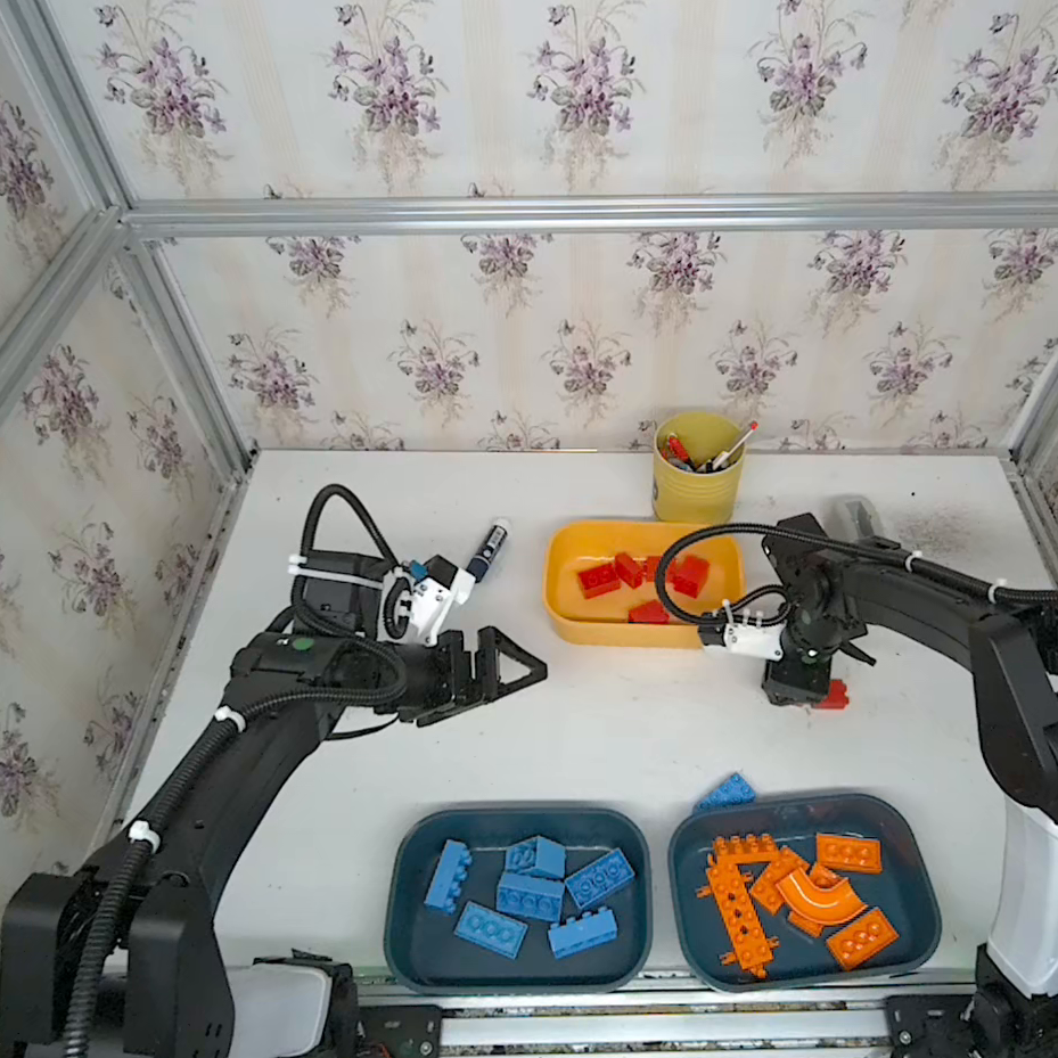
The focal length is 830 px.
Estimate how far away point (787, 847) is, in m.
0.854
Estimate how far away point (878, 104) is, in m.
0.924
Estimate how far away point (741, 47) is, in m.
0.882
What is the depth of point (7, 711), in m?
0.801
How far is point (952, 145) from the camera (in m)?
0.956
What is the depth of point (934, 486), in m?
1.229
